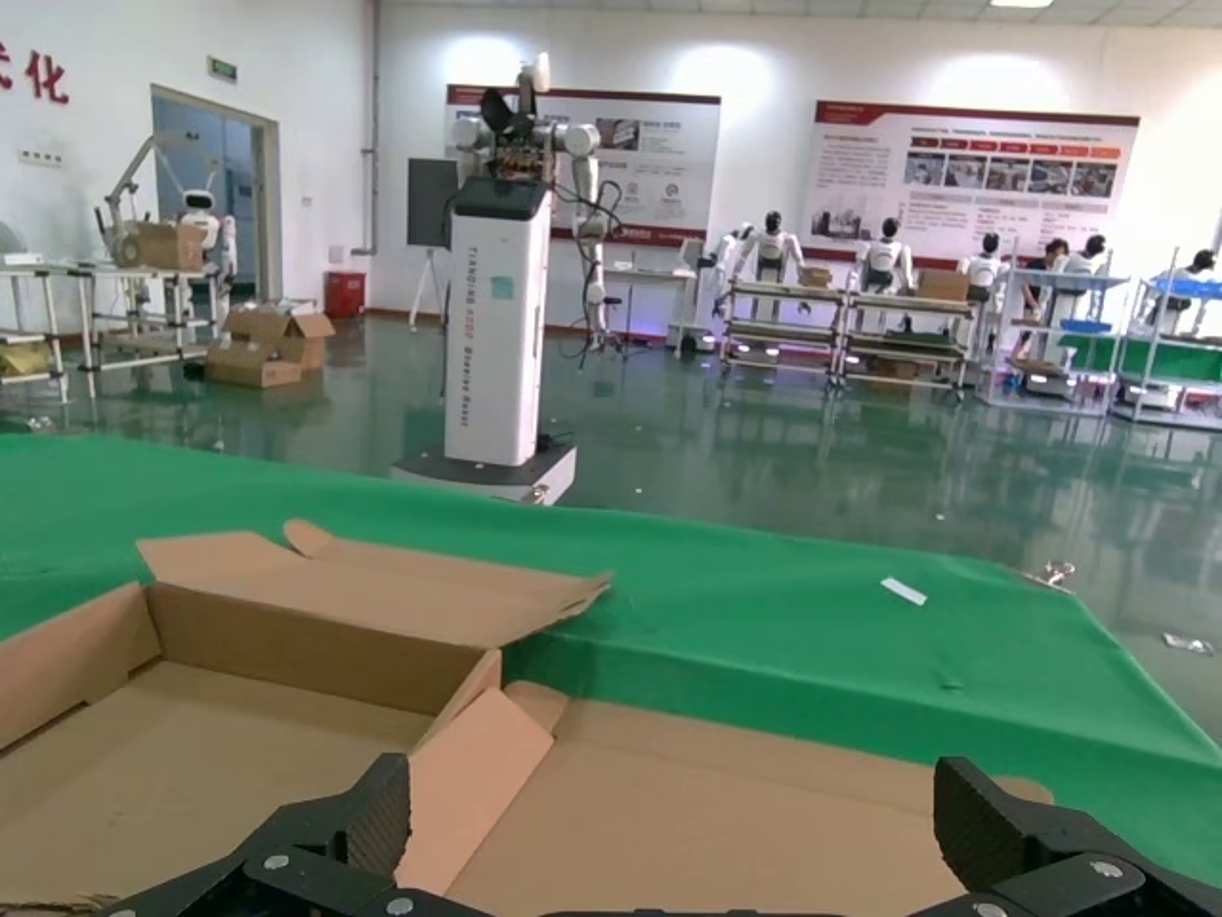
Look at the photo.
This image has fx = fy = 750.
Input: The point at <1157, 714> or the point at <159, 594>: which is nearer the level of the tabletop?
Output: The point at <1157, 714> is lower.
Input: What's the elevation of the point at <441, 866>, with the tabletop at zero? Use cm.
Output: Its height is 3.5 centimetres.
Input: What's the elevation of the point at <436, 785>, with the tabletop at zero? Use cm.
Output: It's 4.7 centimetres up.
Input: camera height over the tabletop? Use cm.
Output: The camera is at 27.7 centimetres.
